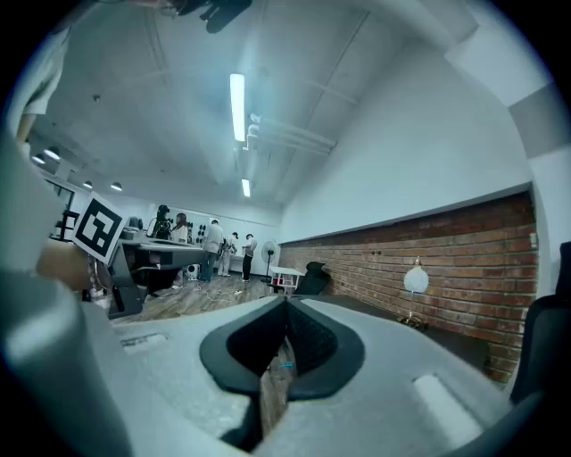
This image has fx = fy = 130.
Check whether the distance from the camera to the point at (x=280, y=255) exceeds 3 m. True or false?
true
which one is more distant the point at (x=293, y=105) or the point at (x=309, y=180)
the point at (x=309, y=180)
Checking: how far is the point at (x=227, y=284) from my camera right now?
roughly 3.51 m
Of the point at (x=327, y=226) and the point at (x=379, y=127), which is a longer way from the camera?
the point at (x=327, y=226)
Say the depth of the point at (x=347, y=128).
roughly 1.57 m
